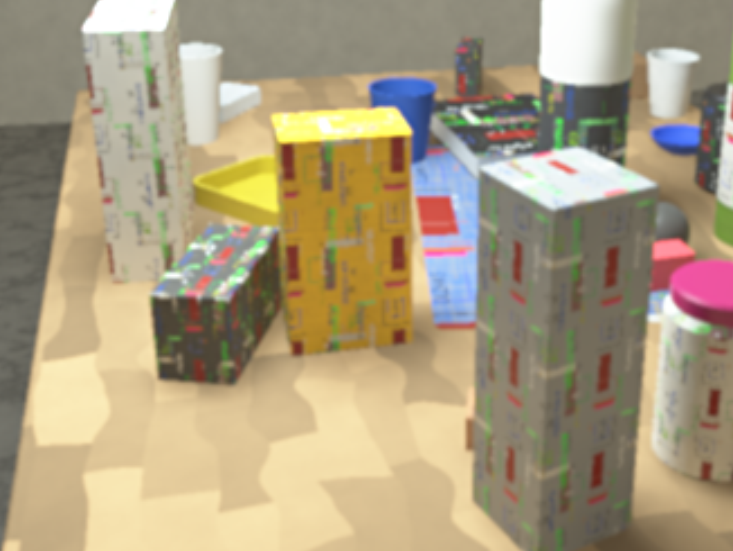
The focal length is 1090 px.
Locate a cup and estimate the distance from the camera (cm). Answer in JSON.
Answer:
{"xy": [671, 82], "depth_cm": 136.4}

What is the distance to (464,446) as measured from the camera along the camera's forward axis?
74.1cm

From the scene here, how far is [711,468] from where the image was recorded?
0.682m

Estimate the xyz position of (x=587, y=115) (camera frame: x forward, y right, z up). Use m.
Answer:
(0.992, 0.206, 0.148)

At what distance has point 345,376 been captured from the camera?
828 millimetres

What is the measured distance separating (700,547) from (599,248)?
0.680 ft

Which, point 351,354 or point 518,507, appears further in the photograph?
point 351,354

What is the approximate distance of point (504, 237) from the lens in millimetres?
582

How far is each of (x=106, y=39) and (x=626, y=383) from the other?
0.517 metres

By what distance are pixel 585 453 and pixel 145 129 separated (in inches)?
19.30

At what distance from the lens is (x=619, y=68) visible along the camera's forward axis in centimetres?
97.9

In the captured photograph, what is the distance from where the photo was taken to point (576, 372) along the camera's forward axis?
585 mm

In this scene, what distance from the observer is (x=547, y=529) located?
0.622m

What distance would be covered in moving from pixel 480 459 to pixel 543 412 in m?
0.091

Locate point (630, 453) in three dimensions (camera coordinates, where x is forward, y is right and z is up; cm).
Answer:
(63.1, 15.4, -10.4)

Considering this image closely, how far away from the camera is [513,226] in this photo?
57.1cm

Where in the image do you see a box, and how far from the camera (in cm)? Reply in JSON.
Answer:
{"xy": [468, 68], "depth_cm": 142.2}
